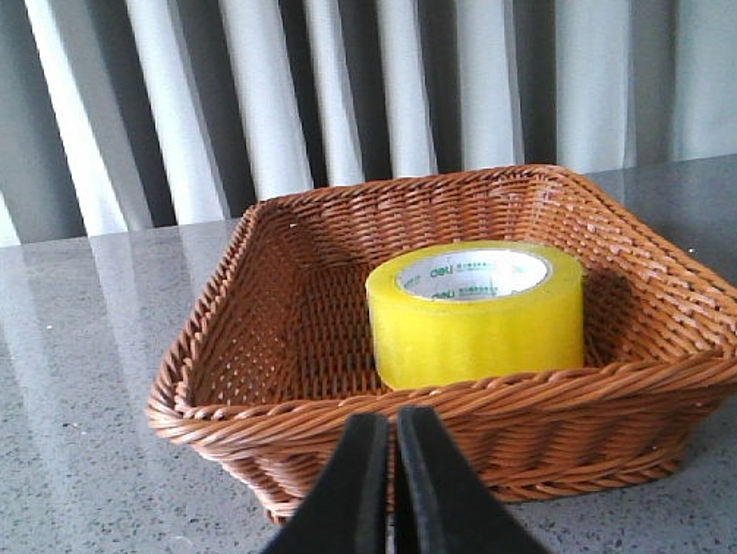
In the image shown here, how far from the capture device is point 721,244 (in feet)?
1.683

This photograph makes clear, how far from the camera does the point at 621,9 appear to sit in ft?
2.339

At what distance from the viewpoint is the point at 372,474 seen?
8.9 centimetres

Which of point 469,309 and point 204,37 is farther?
point 204,37

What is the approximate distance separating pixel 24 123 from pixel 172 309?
351 millimetres

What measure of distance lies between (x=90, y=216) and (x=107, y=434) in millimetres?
465

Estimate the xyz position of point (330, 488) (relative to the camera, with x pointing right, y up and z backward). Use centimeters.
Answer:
(-0.4, -2.5, -8.6)

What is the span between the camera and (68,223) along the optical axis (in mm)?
816

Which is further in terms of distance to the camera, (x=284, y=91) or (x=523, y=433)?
(x=284, y=91)

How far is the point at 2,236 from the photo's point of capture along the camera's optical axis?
2.629ft

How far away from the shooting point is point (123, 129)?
76.6cm

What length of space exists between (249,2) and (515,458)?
23.09 inches

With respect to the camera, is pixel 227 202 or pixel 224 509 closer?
pixel 224 509

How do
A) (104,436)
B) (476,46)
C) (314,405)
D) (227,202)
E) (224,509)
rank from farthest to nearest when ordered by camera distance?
1. (227,202)
2. (476,46)
3. (104,436)
4. (224,509)
5. (314,405)

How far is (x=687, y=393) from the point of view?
0.243m

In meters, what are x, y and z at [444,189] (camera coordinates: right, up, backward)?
(0.059, 0.067, -0.552)

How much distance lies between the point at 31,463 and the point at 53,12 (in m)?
0.492

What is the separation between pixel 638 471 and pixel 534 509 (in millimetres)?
45

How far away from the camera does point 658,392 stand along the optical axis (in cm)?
24.0

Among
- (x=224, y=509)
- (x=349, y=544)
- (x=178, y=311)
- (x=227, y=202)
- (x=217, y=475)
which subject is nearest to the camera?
(x=349, y=544)

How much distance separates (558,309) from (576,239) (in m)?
0.145

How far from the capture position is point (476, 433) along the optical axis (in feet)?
0.842

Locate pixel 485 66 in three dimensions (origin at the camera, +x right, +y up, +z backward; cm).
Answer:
(12.3, 22.0, -74.7)
